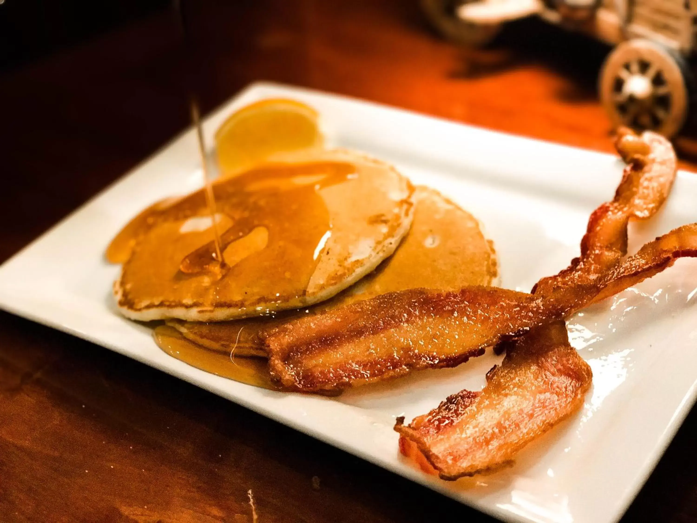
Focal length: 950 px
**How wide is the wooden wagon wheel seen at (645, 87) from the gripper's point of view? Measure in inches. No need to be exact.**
2

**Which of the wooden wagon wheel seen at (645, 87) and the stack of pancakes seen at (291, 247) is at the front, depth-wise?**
stack of pancakes

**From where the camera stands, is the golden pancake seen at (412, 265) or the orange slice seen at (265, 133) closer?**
golden pancake

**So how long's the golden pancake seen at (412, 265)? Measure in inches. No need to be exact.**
4

